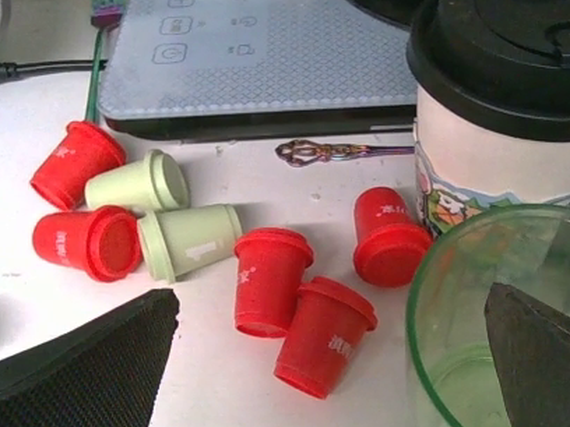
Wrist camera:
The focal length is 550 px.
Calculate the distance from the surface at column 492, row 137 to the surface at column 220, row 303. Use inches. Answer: Roughly 5.7 inches in a straight line.
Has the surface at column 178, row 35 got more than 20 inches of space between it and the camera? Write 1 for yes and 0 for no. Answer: 0
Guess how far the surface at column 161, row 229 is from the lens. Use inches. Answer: I'd estimate 9.8 inches.
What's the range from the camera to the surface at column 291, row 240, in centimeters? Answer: About 23.9 centimeters.
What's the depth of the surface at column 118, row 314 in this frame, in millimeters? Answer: Depth: 123 millimeters.
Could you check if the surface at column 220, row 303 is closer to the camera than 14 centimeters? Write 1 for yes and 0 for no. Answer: 0
